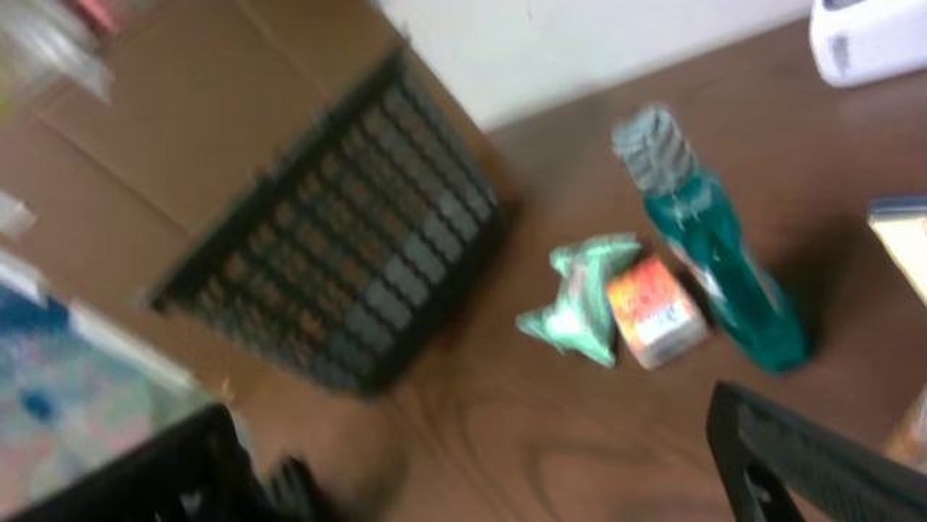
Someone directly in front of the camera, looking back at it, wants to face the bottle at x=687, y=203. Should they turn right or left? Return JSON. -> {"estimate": "left"}
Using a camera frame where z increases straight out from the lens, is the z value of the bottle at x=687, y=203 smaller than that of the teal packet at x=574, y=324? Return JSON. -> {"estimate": "yes"}
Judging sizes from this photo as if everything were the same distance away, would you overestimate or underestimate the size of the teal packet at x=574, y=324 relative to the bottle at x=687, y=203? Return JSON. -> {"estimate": "underestimate"}
